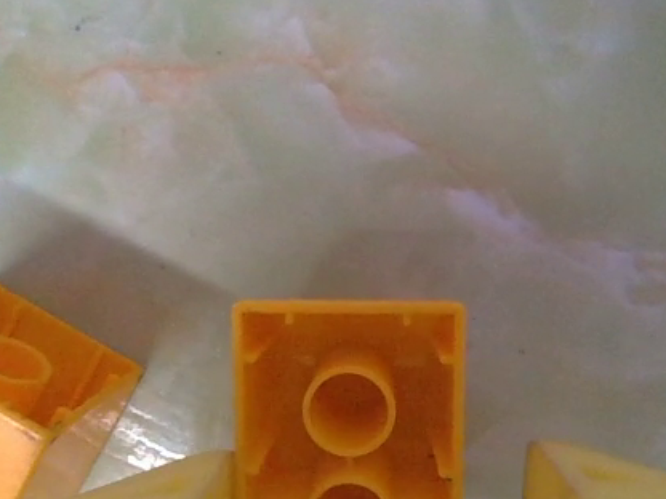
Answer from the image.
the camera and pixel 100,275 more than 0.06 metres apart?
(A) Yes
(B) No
A

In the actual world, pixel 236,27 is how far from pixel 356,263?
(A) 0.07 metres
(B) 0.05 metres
B

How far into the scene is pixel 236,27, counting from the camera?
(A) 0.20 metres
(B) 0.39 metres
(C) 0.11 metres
C

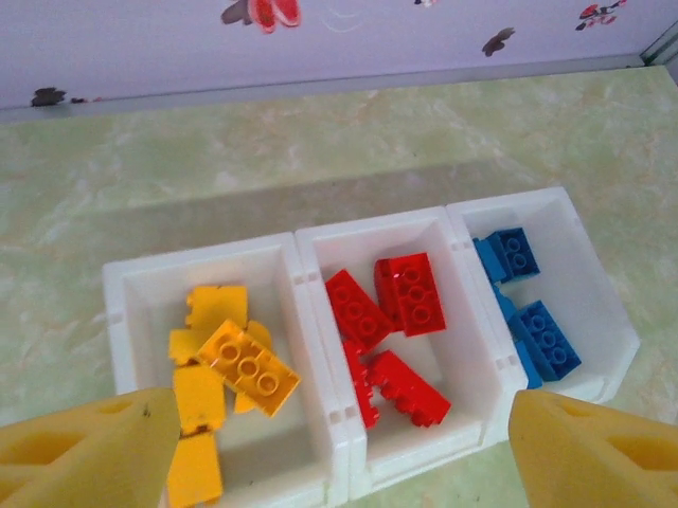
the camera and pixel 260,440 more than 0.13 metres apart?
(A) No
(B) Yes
B

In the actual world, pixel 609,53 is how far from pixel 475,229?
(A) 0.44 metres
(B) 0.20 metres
A

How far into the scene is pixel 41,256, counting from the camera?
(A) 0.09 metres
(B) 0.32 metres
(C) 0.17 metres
B

